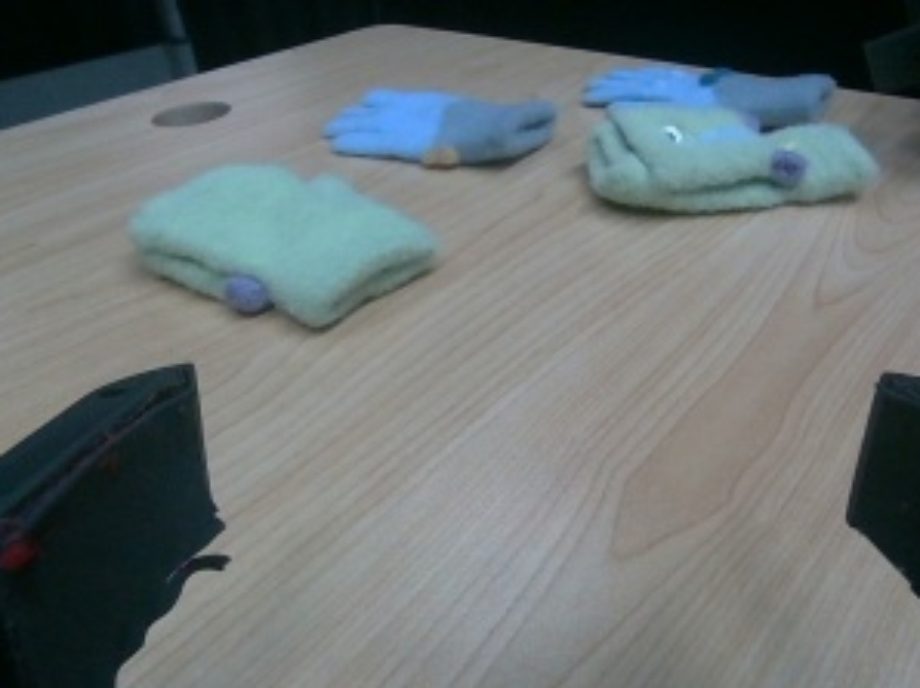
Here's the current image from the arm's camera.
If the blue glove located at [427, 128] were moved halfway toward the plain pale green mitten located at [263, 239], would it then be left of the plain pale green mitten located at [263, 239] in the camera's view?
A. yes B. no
B
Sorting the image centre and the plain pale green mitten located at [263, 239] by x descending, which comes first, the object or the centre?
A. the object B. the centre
B
